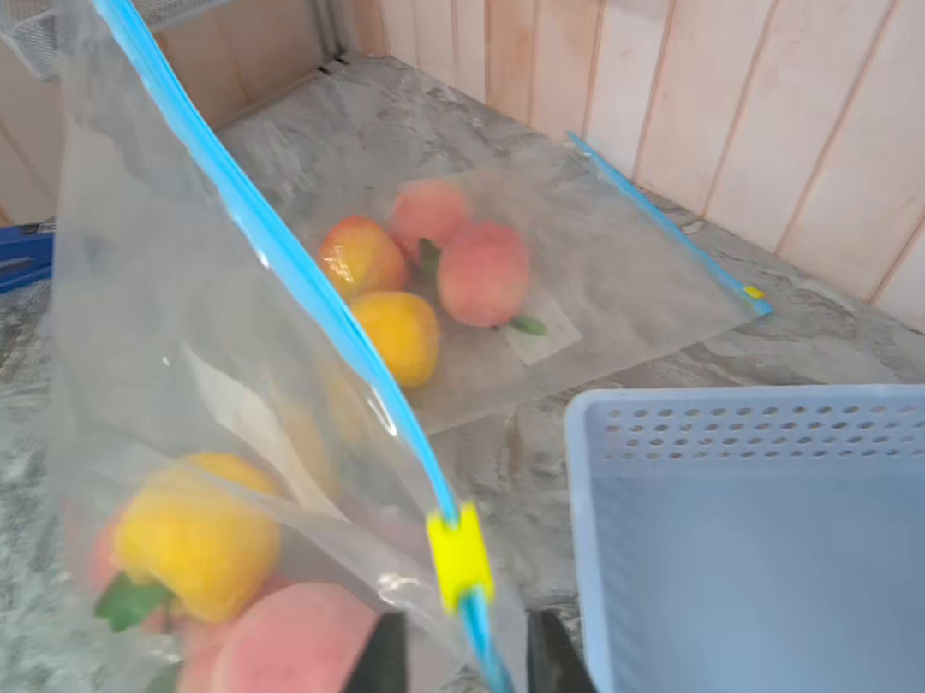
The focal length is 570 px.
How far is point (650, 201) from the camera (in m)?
0.551
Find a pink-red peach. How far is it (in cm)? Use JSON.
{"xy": [484, 274], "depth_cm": 43.6}
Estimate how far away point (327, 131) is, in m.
0.673
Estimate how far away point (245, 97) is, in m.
0.761
